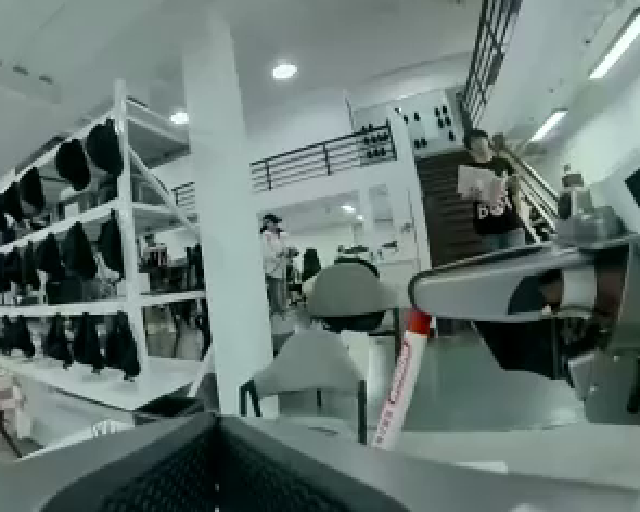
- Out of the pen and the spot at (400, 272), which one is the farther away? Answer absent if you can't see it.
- the spot at (400, 272)
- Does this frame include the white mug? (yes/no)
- no
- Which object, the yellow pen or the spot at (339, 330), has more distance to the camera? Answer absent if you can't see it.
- absent
